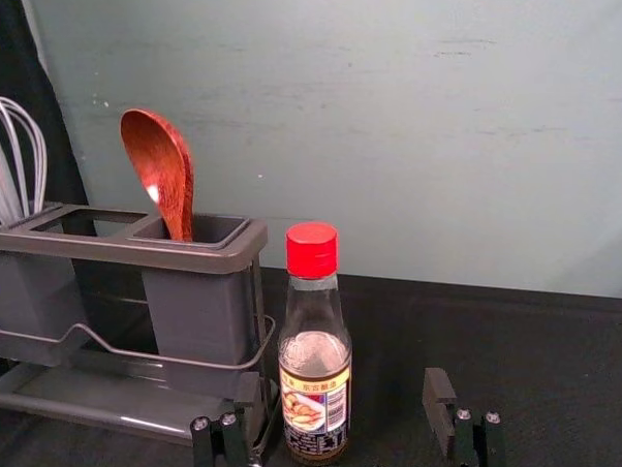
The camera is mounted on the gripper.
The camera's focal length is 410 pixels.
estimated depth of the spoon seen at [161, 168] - 26.8 cm.
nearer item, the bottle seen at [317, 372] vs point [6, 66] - The bottle seen at [317, 372].
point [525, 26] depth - 63.3 cm.
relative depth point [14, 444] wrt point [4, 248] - 4.6 cm.
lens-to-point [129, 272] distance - 56.1 cm.
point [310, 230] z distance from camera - 23.0 cm.
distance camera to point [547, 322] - 41.4 cm.
